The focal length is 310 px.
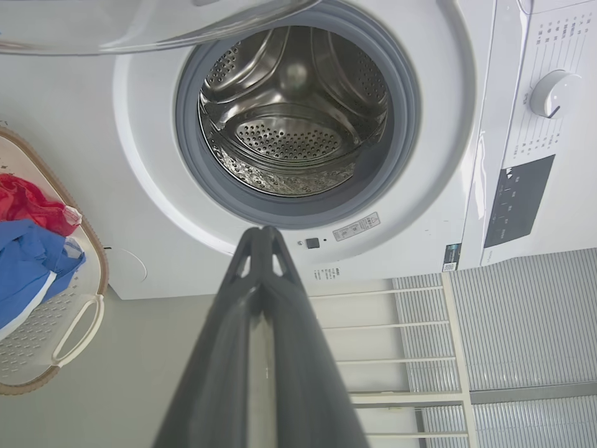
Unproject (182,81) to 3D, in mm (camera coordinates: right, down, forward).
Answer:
(-155, -191, 391)

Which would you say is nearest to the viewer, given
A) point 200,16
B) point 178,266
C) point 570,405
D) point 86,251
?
point 200,16

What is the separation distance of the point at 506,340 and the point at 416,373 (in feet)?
2.09

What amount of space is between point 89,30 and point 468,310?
93.72 inches

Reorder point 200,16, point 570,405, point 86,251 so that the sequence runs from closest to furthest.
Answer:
point 200,16
point 86,251
point 570,405

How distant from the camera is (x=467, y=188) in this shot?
1.551 ft

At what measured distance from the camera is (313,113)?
0.81 meters

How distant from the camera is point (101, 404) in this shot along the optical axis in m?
0.61

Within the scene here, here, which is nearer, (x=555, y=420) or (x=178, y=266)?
(x=178, y=266)

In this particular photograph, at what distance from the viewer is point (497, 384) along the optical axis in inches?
81.20

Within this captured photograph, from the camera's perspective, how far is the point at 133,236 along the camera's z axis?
1.790 ft

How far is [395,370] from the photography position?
1.97m

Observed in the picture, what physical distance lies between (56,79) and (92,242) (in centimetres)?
24.5

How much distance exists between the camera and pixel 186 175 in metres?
0.48

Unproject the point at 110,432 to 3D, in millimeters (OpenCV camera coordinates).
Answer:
(-404, 450, 625)

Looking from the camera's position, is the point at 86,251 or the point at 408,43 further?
the point at 86,251

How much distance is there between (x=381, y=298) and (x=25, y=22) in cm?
207.2

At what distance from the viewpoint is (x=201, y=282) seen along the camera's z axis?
61.6 centimetres

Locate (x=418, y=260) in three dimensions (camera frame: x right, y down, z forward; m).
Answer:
(0.211, 0.064, 0.558)

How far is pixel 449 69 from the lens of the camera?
38.2 centimetres

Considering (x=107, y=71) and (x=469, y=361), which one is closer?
(x=107, y=71)

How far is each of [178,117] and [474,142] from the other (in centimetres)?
41.6

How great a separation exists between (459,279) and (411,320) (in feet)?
1.39
